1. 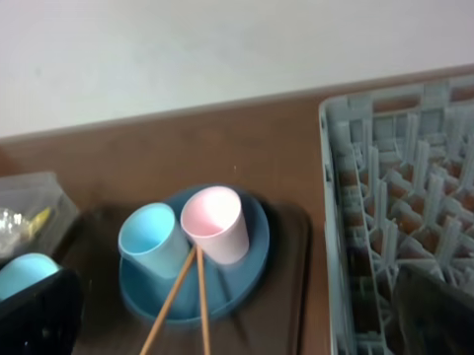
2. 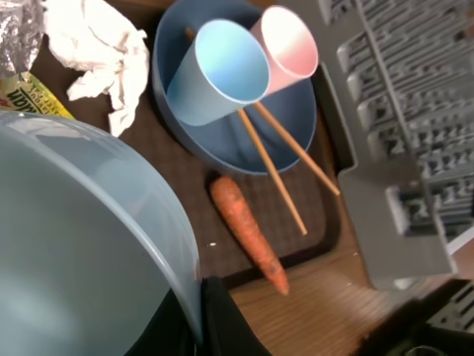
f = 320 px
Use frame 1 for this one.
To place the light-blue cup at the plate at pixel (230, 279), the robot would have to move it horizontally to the right in the image.
